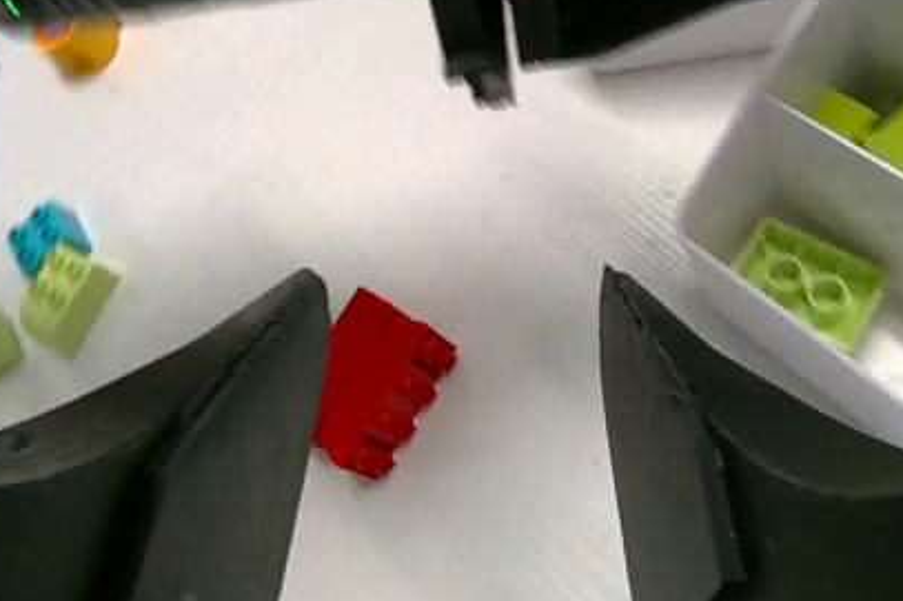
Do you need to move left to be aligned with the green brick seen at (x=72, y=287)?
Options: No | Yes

Yes

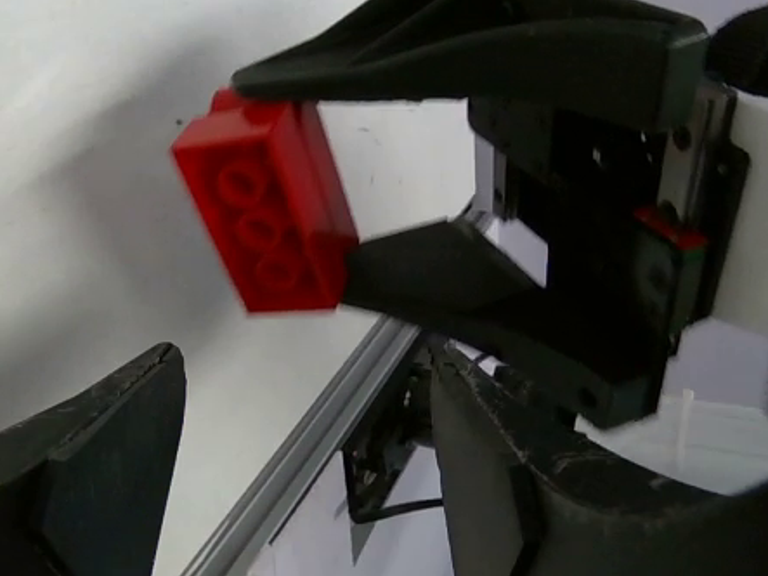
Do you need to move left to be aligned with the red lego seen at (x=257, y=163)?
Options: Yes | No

Yes

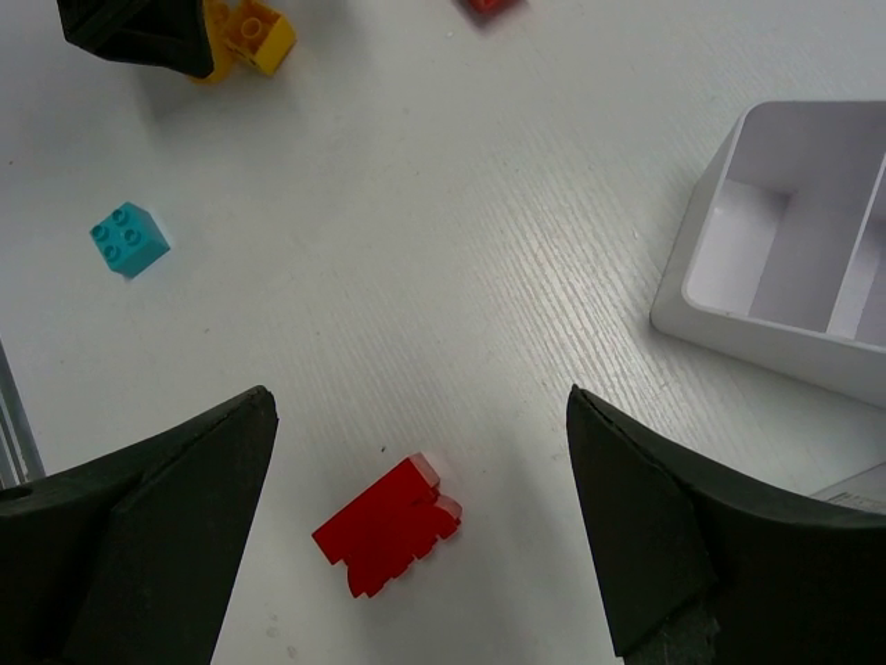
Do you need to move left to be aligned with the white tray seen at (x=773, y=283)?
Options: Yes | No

No

